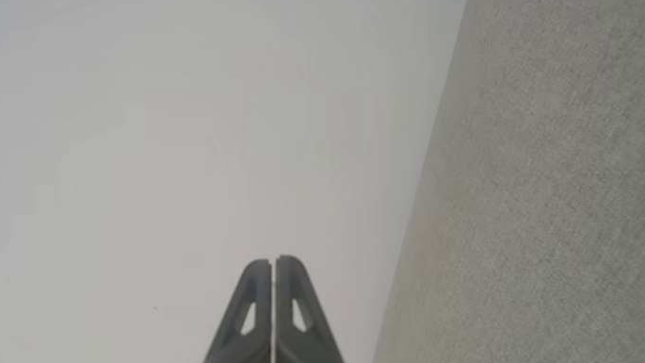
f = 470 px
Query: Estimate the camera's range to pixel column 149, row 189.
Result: 57.1 centimeters
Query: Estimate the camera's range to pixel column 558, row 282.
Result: 22.3 centimeters
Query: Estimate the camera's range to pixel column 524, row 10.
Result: 26.7 centimeters
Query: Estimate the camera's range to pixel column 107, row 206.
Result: 58.6 centimeters
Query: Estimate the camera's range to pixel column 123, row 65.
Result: 51.1 centimeters
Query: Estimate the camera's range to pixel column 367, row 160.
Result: 62.9 centimeters
